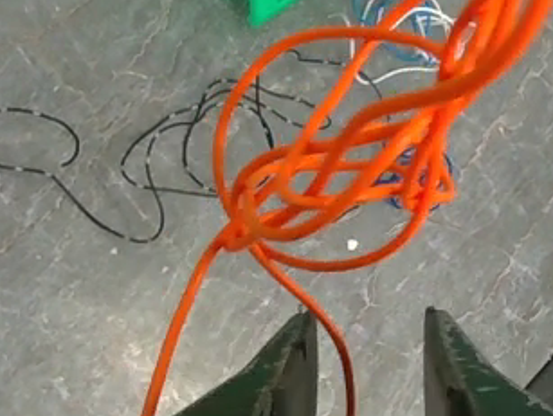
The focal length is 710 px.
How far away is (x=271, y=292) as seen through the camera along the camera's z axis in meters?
0.39

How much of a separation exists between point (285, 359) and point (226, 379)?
25.8cm

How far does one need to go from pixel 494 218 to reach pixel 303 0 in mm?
190

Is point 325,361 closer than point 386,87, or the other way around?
point 325,361

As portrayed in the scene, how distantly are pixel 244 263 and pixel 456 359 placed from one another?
27.5 cm

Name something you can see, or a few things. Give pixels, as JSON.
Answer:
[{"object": "orange cable", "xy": [332, 175]}, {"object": "black cable", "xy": [62, 186]}]

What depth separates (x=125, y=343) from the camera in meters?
0.35

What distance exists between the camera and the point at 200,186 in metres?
0.38

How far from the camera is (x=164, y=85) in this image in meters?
0.39

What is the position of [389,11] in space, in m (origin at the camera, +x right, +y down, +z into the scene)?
(0.068, -0.117, 0.420)

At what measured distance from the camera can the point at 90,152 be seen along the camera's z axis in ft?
1.18

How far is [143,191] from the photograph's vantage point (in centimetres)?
36.8

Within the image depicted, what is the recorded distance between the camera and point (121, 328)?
34.9 cm

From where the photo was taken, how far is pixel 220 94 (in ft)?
1.31

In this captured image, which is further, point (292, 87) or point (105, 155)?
point (292, 87)

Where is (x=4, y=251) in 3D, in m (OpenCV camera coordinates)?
(-0.120, 0.020, 0.334)

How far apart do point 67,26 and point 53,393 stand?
0.582 feet

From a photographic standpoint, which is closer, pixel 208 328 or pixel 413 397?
pixel 208 328
